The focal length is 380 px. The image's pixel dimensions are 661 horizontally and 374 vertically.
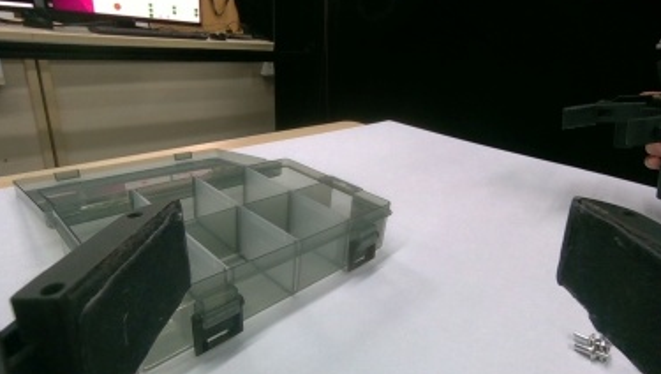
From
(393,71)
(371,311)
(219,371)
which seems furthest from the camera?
(393,71)

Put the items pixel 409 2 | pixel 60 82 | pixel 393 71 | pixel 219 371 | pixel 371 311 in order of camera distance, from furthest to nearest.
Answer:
pixel 60 82 > pixel 393 71 > pixel 409 2 > pixel 371 311 > pixel 219 371

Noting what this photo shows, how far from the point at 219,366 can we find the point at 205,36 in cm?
141.8

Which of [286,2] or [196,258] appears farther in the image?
[286,2]

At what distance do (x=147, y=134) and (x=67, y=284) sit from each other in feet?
5.24

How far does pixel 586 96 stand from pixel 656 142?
0.52 metres

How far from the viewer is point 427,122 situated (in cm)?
105.1

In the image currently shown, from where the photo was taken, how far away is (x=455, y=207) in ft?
1.34

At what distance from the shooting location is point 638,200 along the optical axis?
1.550 ft

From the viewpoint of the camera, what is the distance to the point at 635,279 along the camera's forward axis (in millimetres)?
68

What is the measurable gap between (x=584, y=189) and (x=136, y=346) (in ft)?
1.83

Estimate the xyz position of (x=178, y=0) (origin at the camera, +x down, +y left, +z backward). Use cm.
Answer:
(-68.6, 55.8, -140.9)

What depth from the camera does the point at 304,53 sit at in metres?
1.33

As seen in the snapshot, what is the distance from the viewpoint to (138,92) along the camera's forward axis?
1.41m

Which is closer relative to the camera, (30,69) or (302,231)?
(302,231)

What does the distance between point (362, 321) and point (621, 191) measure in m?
0.45

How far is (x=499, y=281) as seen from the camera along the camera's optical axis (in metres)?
0.29

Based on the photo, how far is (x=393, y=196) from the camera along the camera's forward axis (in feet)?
1.38

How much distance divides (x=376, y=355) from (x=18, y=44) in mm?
1315

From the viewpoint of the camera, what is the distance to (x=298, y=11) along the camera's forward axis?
1313mm

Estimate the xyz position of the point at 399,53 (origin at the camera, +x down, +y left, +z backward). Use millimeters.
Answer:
(-375, -194, -1074)

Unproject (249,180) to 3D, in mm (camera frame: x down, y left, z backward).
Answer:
(-5, 72, -341)

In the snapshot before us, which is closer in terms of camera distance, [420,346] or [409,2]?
[420,346]
